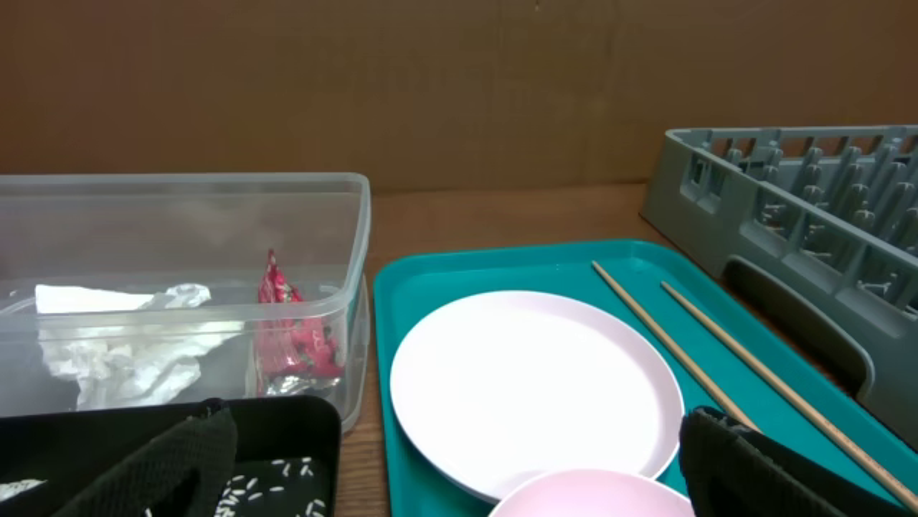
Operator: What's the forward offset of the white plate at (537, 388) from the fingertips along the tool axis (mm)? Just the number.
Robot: 176
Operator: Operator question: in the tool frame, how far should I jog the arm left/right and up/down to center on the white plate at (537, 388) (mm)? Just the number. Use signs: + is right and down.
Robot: 53, 145
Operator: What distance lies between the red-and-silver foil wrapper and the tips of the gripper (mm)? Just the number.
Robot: 165
